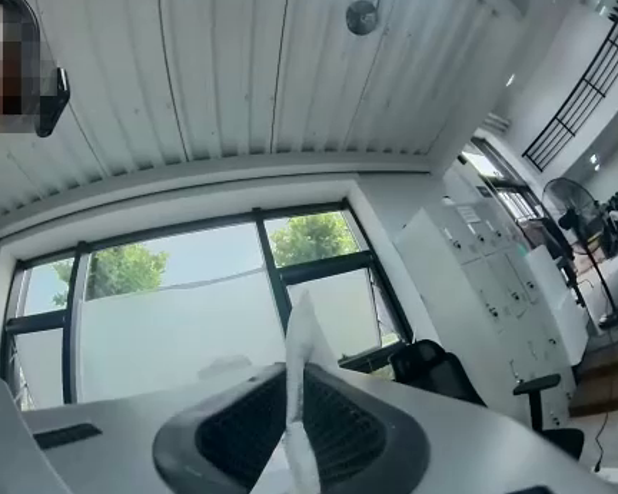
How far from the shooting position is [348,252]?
2058 mm

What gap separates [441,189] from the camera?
2.437m

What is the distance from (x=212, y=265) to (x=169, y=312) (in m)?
0.509

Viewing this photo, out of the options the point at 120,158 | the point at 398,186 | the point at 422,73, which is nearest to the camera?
the point at 120,158

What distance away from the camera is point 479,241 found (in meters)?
1.325

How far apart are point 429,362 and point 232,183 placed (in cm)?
193.2

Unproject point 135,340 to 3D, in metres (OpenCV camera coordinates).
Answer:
(-1.271, 0.676, 1.222)

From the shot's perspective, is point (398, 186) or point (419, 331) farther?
point (398, 186)

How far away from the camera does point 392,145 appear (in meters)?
2.278

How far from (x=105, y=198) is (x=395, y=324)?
2.675 meters

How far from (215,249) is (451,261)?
70.22 inches

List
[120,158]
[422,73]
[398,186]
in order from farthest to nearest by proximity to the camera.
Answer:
1. [398,186]
2. [422,73]
3. [120,158]

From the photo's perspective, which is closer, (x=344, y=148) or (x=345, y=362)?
(x=345, y=362)

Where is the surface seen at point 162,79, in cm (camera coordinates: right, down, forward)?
(-93.8, -111.8, 104.0)

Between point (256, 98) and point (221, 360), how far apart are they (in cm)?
172.4

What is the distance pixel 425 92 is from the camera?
1.754 m

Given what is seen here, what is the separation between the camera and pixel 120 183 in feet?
4.546

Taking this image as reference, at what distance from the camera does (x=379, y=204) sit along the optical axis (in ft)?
6.504

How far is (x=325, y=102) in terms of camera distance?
1627mm

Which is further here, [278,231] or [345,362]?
[278,231]

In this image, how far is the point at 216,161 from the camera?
1.705 meters

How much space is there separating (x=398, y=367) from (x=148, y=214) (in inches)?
84.10

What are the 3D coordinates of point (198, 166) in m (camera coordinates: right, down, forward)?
(-0.923, -0.685, 1.631)
